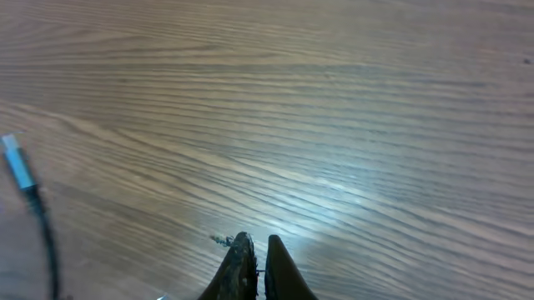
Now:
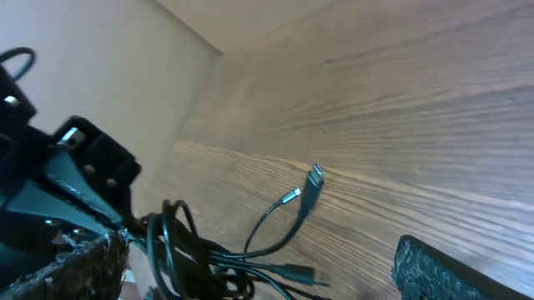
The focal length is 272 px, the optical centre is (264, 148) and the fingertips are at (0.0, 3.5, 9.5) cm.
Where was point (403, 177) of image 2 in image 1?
[222, 150]
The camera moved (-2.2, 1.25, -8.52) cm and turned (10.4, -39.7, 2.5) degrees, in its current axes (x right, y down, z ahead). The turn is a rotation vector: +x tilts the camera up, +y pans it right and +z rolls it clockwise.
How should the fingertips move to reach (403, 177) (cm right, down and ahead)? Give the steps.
Same point in image 1: (222, 150)
Lens distortion: small
With the camera's turn undone = (222, 150) rotated by (-10.4, 39.7, -2.5) degrees = (430, 204)
Shift in x = 430 - 403 = 27 px
Pixels from centre = 430 - 264 = 166 px
Depth = (focal length * move right - pixels from centre * move ahead) / shift = (272 * (-2.2) - 166 * (-8.52)) / 27 = (-598.4 - (-1414.32)) / 27 = 815.92 / 27 = 30.2 cm
Right of the camera = (x - centre x) * depth / focal length = (403 - 264) * 30.2 / 272 = 15.4 cm
Down from the camera = (y - centre y) * depth / focal length = (177 - 148) * 30.2 / 272 = 3.2 cm
From the fingertips = (right, down, depth) - fingertips = (15.4, 3.2, 30.2) - (0.0, 3.5, 9.5) = (15.4, -0.3, 20.7) cm
Between the fingers? no
